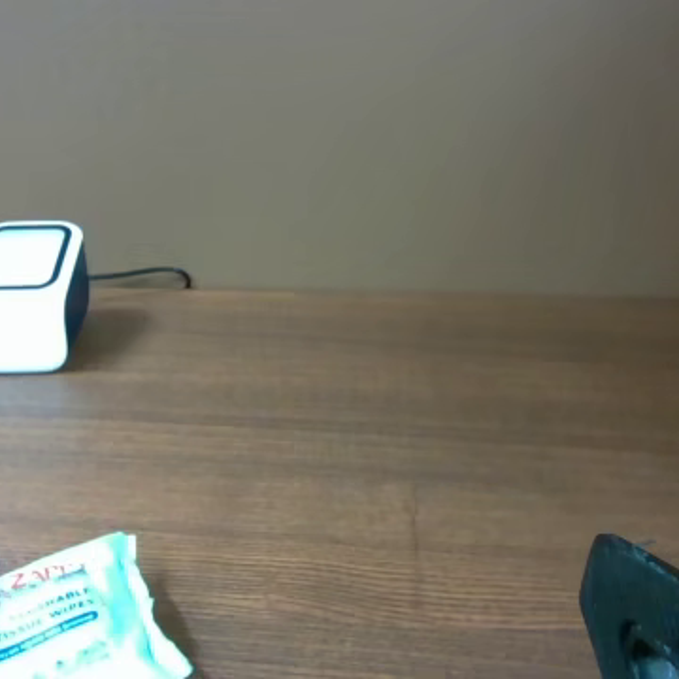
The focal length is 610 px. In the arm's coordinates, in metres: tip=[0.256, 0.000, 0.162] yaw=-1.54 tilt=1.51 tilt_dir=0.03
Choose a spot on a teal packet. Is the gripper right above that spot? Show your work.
Teal packet: pixel (74, 630)
Going straight down, the gripper lands: below the image
Offset right in the image: about -0.085 m
Offset up in the image: about 0.095 m
Image right, in the arm's axes = (cos(yaw), sin(yaw)) = (cos(-1.54), sin(-1.54)) = (0.031, -1.000)
Image up, in the arm's axes = (-sin(yaw), cos(yaw)) = (1.000, 0.031)
Move = offset right * image right + offset up * image up = -0.085 * (0.031, -1.000) + 0.095 * (1.000, 0.031) = (0.092, 0.088) m
Goal = tip + move = (0.256, 0.000) + (0.092, 0.088) = (0.348, 0.088) m
Distance to move = sqrt(0.092^2 + 0.088^2) = 0.127 m
Lined up (within 0.02 m)? 0.127 >= 0.02, so no
